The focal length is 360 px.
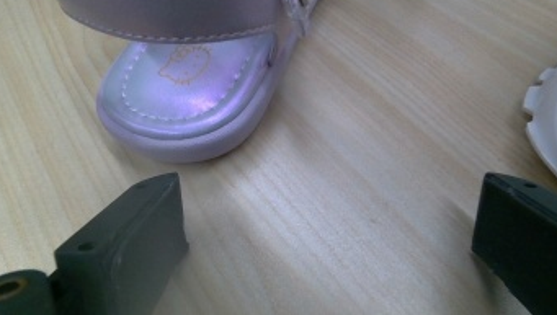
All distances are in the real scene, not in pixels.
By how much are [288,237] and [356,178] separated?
0.093 ft

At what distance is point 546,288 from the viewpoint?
2.51 inches

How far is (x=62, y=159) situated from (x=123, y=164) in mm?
21

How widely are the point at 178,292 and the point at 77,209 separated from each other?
0.139 ft

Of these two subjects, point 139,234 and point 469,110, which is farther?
point 469,110

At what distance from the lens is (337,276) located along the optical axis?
95 mm

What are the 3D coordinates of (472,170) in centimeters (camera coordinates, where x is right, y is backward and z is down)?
(6.1, -10.9, 0.4)

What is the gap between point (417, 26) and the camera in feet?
0.469

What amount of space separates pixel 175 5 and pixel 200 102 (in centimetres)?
3.9

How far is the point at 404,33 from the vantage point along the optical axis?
14.1 cm

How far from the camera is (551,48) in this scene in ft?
0.438

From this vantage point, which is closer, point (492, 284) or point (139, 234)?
point (139, 234)

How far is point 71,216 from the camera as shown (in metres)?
0.109

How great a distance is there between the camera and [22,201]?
0.369 feet

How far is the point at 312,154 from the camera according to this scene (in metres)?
0.115

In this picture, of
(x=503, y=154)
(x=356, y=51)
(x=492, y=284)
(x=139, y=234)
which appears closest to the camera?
(x=139, y=234)

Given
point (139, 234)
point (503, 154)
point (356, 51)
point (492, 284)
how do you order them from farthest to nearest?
point (356, 51) > point (503, 154) > point (492, 284) > point (139, 234)

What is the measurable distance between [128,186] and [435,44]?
12.3cm

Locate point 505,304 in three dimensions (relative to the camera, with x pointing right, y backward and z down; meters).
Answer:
(0.059, -0.088, 0.039)

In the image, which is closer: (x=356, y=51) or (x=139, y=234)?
(x=139, y=234)

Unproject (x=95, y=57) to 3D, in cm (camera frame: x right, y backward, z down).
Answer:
(-7.1, -14.3, -3.9)

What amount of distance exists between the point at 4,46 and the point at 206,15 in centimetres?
11.8

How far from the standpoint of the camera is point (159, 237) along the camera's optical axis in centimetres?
7.6
